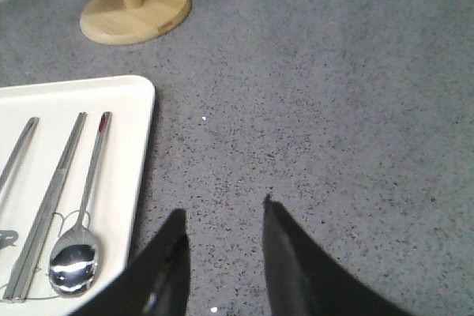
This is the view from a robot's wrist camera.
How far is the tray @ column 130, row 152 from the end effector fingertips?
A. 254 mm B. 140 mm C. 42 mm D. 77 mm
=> A
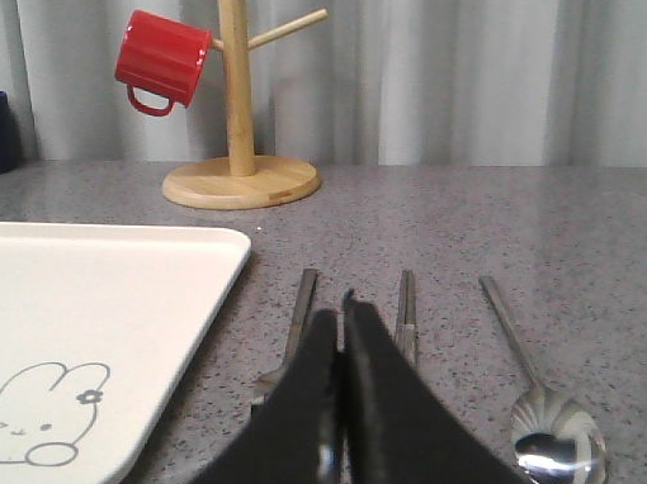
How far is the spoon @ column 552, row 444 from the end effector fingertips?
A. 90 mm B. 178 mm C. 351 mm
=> B
